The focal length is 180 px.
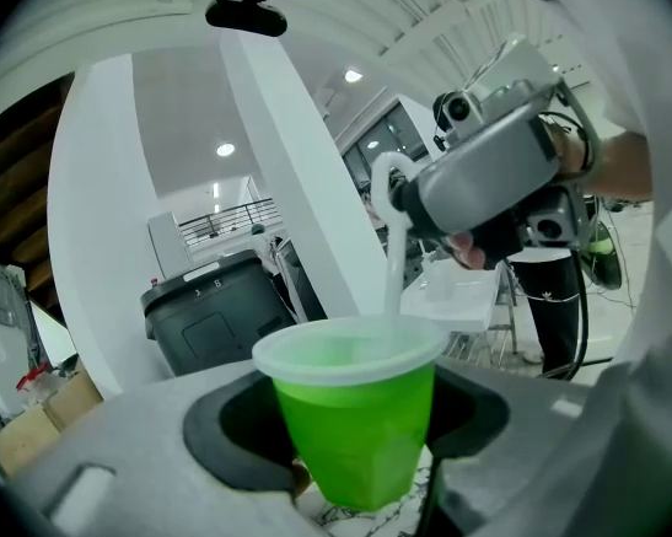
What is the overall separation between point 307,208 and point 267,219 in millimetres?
4196

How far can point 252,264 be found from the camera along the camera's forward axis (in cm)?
74.4

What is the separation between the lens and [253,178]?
421.8 centimetres

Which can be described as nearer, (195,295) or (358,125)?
(195,295)

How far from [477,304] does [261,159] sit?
38.99 inches

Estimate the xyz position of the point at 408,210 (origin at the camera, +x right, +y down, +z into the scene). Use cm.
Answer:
(2.5, -2.0, 6.0)

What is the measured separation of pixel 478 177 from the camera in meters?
0.05

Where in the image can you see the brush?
[393,257]

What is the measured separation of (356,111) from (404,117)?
107.7cm

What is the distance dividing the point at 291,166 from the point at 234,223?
449.8 centimetres

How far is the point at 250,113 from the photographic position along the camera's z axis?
58.2cm

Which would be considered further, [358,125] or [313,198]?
[358,125]

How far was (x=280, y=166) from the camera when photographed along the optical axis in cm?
56.7

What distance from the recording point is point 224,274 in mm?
652

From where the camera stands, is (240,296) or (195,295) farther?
(240,296)

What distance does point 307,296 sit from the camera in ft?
3.86

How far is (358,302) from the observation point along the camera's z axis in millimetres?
570

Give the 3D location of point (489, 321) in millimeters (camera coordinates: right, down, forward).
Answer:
(523, 183, 504)
